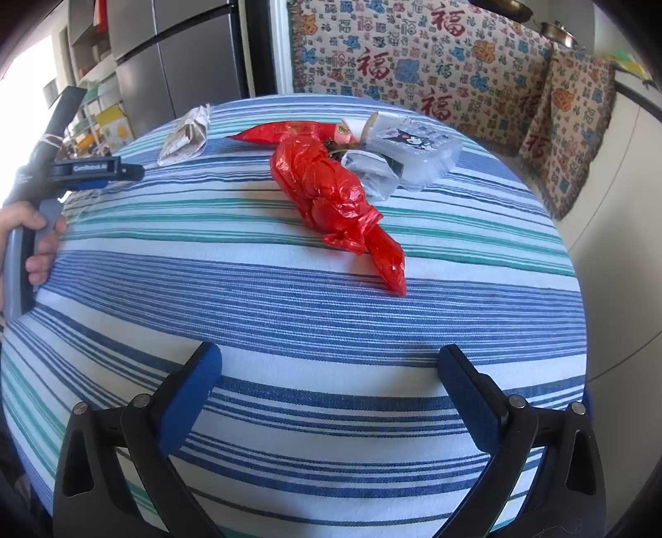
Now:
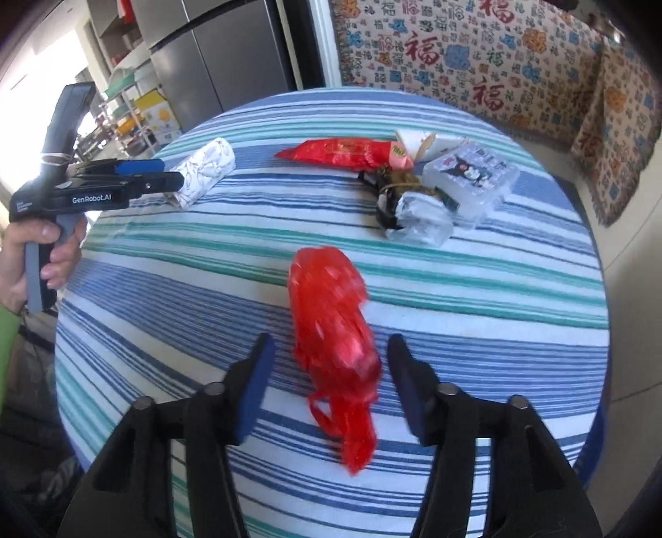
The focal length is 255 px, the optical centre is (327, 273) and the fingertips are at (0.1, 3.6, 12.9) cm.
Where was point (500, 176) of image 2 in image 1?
[442, 144]
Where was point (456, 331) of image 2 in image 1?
[414, 274]
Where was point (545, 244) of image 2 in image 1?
[496, 205]
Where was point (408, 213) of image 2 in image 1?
[353, 167]
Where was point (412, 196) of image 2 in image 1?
[355, 153]
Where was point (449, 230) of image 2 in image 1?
[394, 183]
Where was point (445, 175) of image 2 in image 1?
[387, 141]
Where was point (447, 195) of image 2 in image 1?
[390, 158]
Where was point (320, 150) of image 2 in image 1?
[268, 131]
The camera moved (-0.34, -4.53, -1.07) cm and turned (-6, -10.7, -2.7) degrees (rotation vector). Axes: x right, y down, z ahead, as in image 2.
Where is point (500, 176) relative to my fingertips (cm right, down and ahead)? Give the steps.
Match in image 1: (442, 144)
Lens distortion: too large to triangulate
Estimated depth ≈ 16.0 cm
Right of the camera ≈ 13.9 cm
Down from the camera ≈ -7.8 cm
Offset = (right, down, depth) - fingertips = (13.9, -7.8, 16.0) - (0.1, 3.6, 12.9) = (13.8, -11.4, 3.1) cm
Between the fingers? no
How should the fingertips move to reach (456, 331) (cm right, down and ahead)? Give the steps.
Match in image 1: (414, 274)
Lens distortion: too large to triangulate
Estimated depth ≈ 13.4 cm
Right of the camera ≈ 7.6 cm
Down from the camera ≈ 3.4 cm
Offset = (right, down, depth) - fingertips = (7.6, 3.4, 13.4) - (0.1, 3.6, 12.9) = (7.5, -0.2, 0.5) cm
Between the fingers? no
